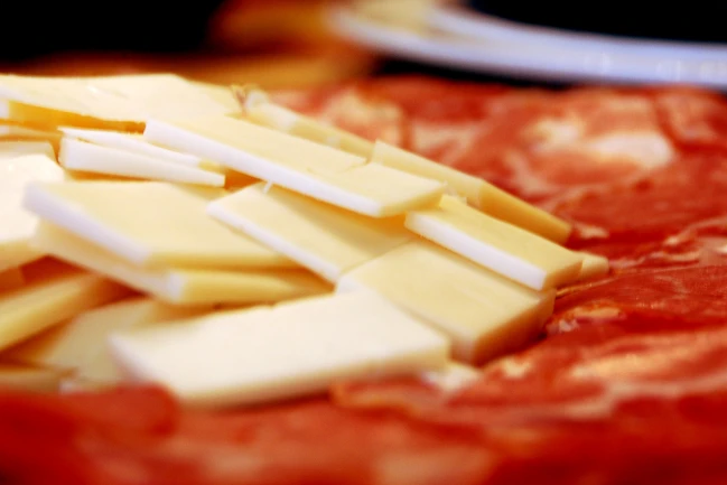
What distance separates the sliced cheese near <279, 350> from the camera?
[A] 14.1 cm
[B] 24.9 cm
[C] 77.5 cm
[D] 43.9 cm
[B]
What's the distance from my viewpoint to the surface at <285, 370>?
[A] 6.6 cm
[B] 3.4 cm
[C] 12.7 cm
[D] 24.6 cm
[D]
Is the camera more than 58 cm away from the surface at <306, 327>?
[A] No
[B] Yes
[A]
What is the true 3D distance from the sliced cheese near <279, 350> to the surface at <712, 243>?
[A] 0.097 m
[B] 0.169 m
[A]
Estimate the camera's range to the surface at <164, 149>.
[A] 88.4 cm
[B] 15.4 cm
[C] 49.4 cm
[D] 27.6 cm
[D]
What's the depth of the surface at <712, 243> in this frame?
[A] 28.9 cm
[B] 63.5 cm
[A]
